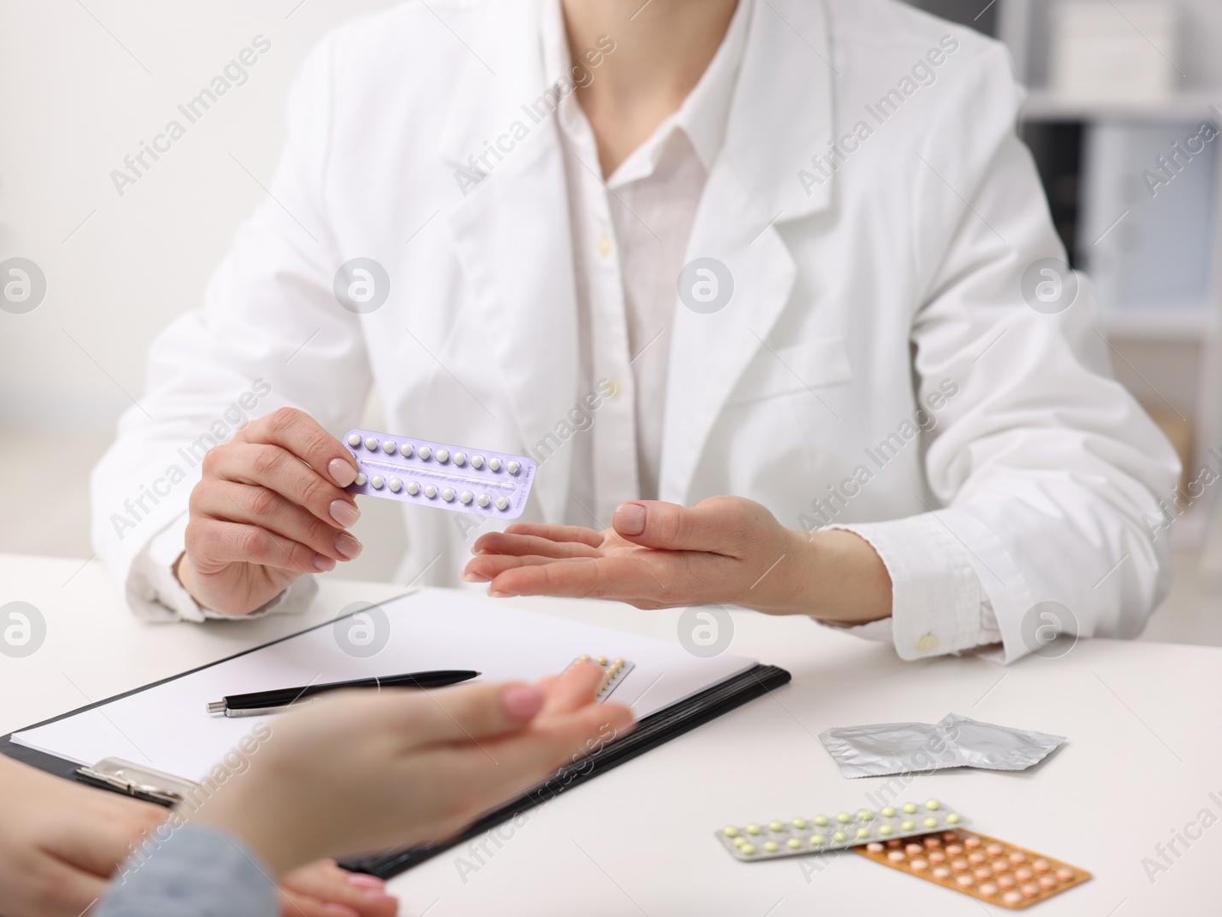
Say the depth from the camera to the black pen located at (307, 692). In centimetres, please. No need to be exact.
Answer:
83 centimetres
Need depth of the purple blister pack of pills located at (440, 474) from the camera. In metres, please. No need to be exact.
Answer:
0.82 metres
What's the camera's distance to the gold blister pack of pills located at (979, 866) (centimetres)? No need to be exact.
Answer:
70 centimetres
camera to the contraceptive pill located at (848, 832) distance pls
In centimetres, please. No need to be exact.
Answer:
72 centimetres
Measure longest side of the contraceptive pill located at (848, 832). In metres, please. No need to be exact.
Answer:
0.09 metres
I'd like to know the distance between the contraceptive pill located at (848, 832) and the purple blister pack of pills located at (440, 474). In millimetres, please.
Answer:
241 millimetres
